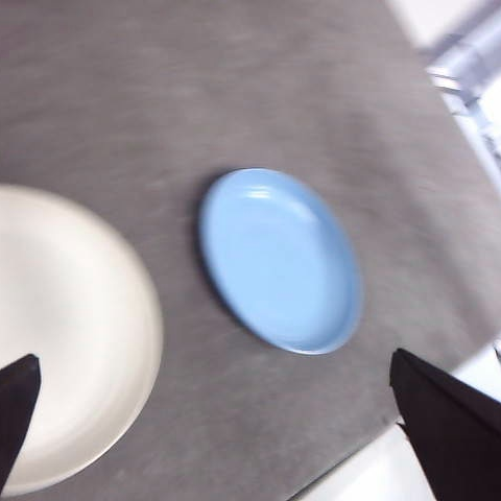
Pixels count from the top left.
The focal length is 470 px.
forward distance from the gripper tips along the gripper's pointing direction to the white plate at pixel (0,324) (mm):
182
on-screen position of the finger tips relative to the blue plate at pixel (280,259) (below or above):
below
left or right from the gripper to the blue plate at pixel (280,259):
right
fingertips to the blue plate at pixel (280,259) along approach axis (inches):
14
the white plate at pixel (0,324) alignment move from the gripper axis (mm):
left by 150, down by 90
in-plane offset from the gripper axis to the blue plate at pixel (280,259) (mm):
right by 65, down by 112
